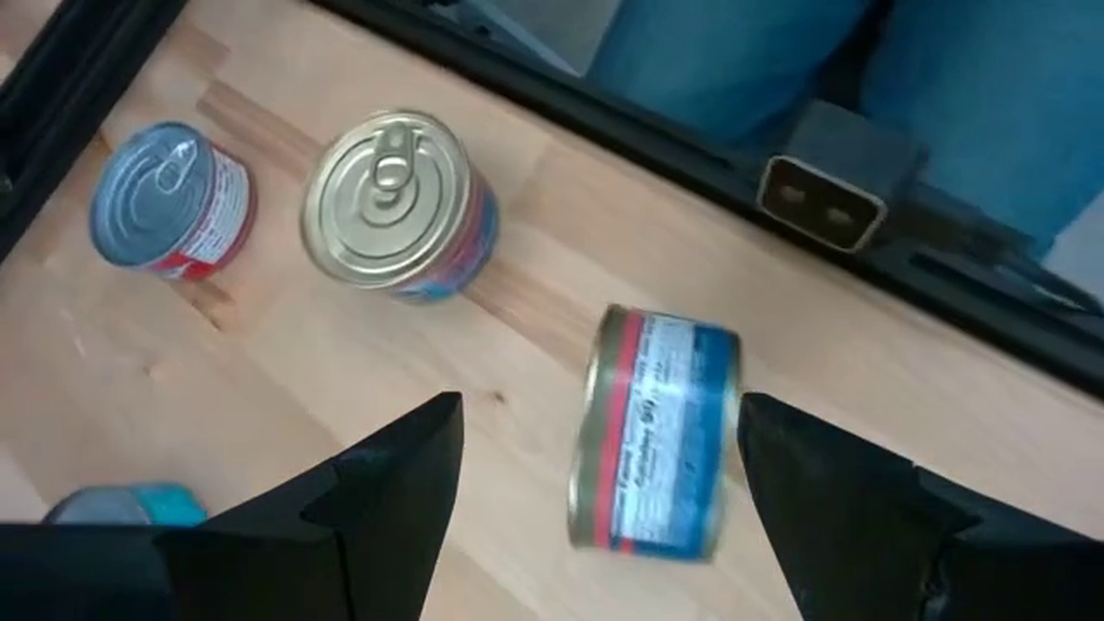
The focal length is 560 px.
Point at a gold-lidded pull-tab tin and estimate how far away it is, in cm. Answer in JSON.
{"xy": [401, 204], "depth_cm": 24.2}
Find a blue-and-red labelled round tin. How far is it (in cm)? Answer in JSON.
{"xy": [656, 430], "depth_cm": 15.4}
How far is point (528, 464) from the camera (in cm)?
24.7
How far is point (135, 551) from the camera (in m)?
0.035
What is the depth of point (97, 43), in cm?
37.5
